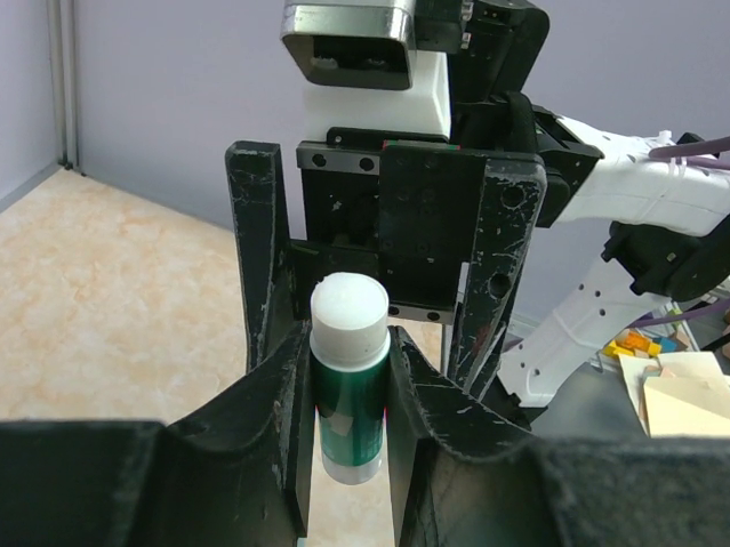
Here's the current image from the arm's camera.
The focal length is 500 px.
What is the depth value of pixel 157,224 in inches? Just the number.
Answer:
31.6
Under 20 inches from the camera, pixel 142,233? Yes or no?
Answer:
no
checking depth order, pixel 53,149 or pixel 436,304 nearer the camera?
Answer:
pixel 436,304
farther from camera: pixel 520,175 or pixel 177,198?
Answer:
pixel 177,198
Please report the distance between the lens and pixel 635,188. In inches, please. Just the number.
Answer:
14.1
